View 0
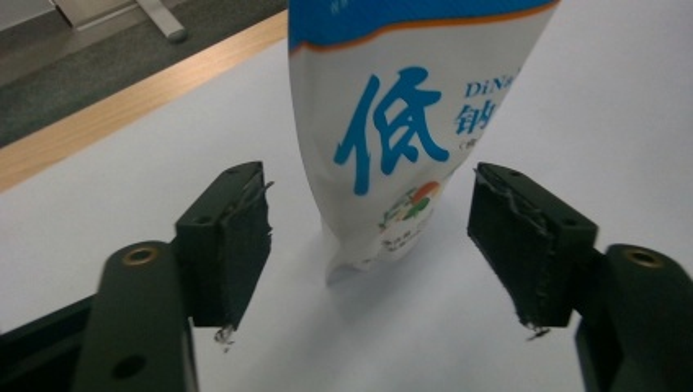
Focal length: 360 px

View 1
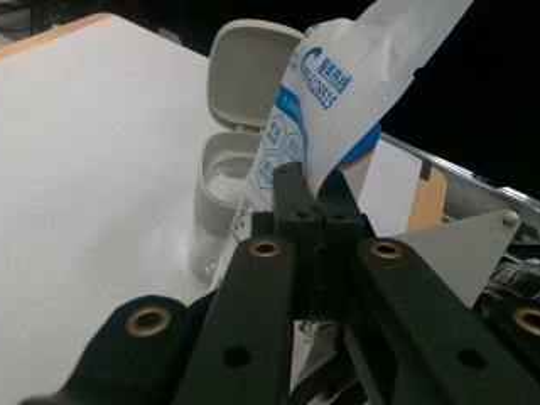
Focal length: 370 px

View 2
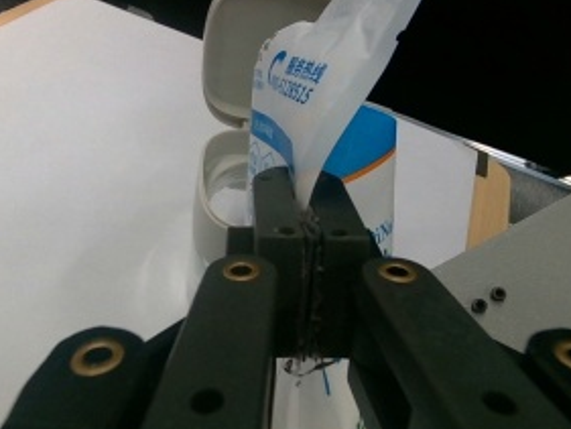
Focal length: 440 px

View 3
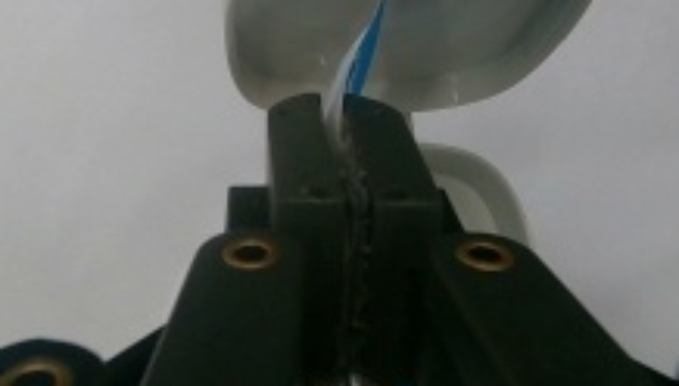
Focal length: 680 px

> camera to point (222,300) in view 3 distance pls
The depth is 2.8 inches.
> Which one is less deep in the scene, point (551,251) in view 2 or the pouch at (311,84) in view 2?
Closer: the pouch at (311,84) in view 2
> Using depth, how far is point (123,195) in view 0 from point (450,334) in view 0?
approx 8.1 inches
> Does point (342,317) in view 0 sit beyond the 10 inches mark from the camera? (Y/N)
N
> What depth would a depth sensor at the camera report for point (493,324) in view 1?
Close to 2.4 inches.
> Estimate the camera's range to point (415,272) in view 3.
That's 3.6 inches.
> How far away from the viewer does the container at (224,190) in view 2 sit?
Approximately 9.7 inches.
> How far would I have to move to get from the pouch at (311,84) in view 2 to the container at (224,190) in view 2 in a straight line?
roughly 5.6 inches
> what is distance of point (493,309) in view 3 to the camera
Its depth is about 2.9 inches.
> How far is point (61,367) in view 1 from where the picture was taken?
Depth: 9.6 inches.
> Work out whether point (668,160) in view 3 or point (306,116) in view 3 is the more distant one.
That would be point (668,160) in view 3.
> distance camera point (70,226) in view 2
Estimated at 11.9 inches.
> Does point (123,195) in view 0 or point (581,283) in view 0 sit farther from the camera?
Point (123,195) in view 0, I'd say.
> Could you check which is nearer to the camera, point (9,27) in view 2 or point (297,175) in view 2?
Point (297,175) in view 2, it seems.
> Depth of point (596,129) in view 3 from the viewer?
Approximately 12.1 inches.
